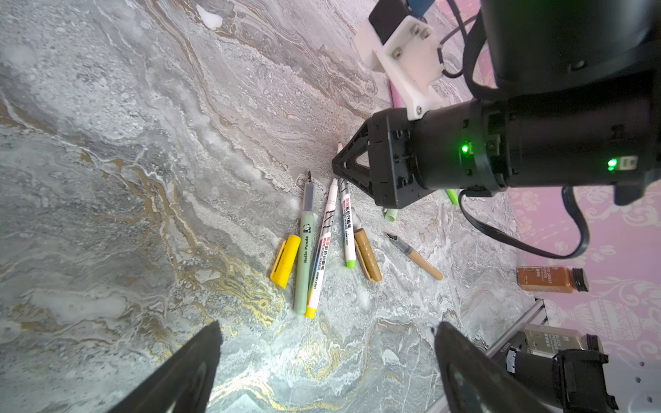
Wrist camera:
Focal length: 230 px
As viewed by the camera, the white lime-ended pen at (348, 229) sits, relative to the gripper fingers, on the right.
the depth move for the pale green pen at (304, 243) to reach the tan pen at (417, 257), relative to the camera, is farther
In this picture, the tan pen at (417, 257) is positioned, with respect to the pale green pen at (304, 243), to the right.
